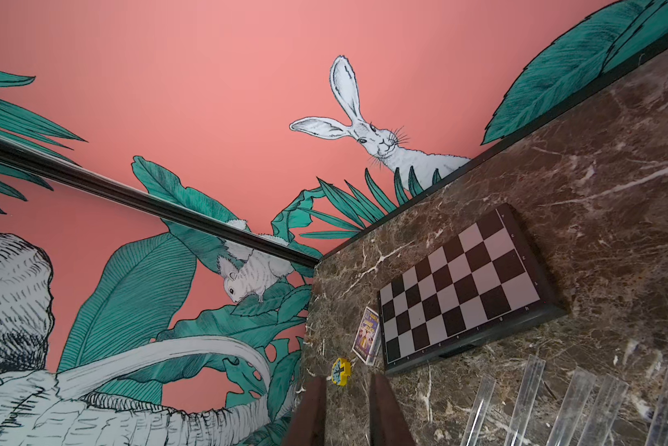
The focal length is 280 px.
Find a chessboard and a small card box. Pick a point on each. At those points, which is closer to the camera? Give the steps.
Chessboard: at (477, 293), depth ≈ 36.6 cm
Small card box: at (367, 337), depth ≈ 54.4 cm
Depths: 36.6 < 54.4
Answer: chessboard
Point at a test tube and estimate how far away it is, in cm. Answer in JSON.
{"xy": [487, 382], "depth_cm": 34.4}
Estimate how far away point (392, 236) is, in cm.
61.4
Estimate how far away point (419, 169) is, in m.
0.56
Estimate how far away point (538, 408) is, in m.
0.29
